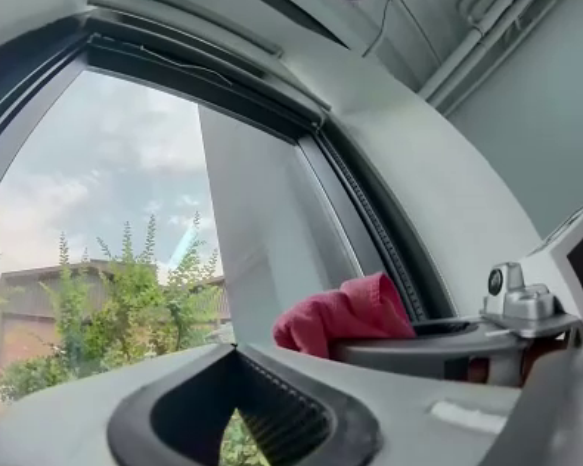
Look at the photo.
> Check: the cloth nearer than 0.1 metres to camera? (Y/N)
N
